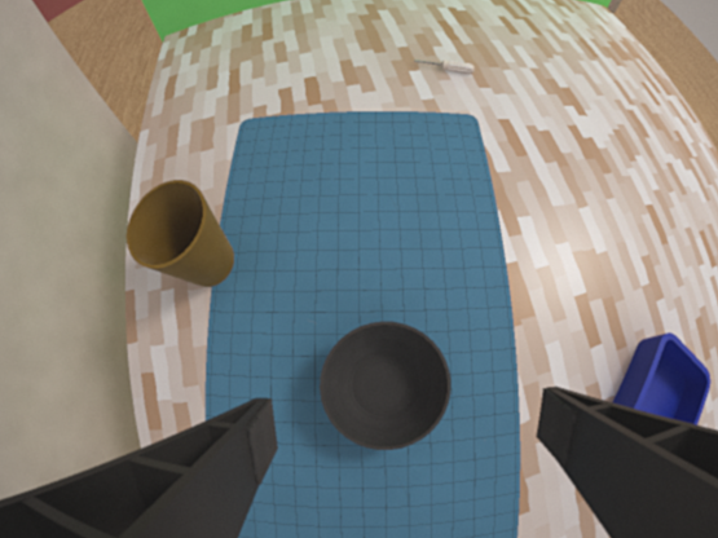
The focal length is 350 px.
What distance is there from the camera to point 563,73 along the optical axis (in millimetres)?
458

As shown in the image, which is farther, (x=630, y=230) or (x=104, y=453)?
(x=104, y=453)

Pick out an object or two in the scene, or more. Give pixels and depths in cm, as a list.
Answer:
- bowl [384,386]: 31.7 cm
- tray [669,383]: 29.7 cm
- screwdriver [452,66]: 43.9 cm
- cup [175,230]: 33.0 cm

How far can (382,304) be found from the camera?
34.6cm

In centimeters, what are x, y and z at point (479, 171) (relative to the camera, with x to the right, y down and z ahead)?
(14.4, -11.8, 39.2)

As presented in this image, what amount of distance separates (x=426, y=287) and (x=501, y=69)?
1.252ft

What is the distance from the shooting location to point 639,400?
0.26 m

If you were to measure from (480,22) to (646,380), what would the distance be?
620 millimetres

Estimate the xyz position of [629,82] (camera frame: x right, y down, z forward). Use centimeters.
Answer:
(51.8, -36.3, 46.3)

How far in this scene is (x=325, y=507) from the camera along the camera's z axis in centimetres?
28.4

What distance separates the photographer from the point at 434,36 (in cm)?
48.1

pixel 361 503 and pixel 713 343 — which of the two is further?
pixel 713 343

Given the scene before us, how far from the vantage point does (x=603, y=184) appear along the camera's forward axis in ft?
1.27

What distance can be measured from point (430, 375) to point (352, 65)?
0.43m

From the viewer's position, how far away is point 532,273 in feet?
1.15

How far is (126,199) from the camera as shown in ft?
2.37

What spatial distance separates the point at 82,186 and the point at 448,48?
2.418ft

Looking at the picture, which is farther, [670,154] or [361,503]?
[670,154]
